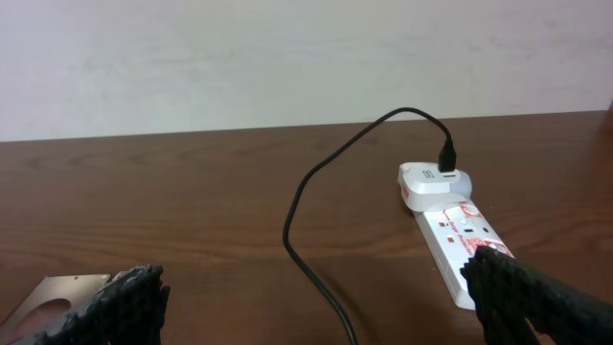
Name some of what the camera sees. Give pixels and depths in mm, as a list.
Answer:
- socket (456, 239): 295 mm

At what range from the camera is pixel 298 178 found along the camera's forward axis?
17.97 inches

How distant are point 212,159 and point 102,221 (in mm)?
185

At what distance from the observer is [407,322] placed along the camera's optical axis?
25.5 centimetres

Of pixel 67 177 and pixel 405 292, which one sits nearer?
pixel 405 292

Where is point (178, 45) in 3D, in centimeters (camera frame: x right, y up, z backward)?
(-22.1, 22.2, -54.6)

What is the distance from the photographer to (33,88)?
1.951 ft

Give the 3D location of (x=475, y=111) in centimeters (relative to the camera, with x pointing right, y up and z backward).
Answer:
(32.7, 11.3, -58.7)

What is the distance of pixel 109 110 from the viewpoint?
611 millimetres

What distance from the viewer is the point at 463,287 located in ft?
0.83

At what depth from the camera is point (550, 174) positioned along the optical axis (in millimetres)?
428

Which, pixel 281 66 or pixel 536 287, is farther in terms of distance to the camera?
pixel 281 66

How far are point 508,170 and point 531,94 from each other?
0.739 feet

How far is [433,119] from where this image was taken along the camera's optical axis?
567mm

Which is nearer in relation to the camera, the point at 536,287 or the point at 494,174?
the point at 536,287

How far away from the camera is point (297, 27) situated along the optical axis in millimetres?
525

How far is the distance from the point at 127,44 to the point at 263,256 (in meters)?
0.47

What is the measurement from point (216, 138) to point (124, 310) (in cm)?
53.9
